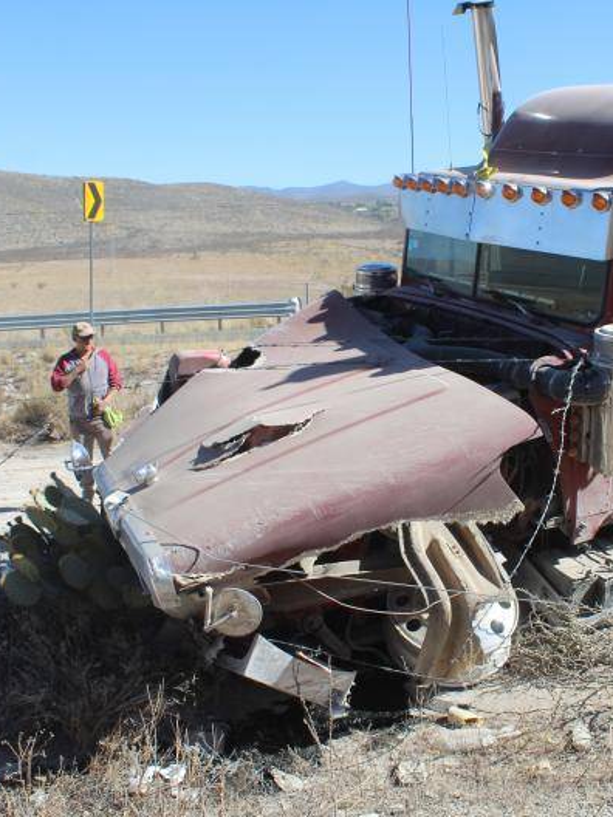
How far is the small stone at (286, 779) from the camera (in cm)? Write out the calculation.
Endpoints: (267, 773), (305, 787)
True span ≈ 17.5 cm
Span in pixels = √((305 − 267)² + (787 − 773)²) = 40 px
Focal length ≈ 1060 px
Distance from the camera = focal length × true span / span in pixels = 1060 × 17.5 / 40 = 463.8 cm
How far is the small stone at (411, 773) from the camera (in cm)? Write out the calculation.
Endpoints: (390, 773), (428, 773)
True span ≈ 16.8 cm
Span in pixels = 428 − 390 = 38 px
Distance from the camera = focal length × true span / span in pixels = 1060 × 16.8 / 38 = 468.6 cm
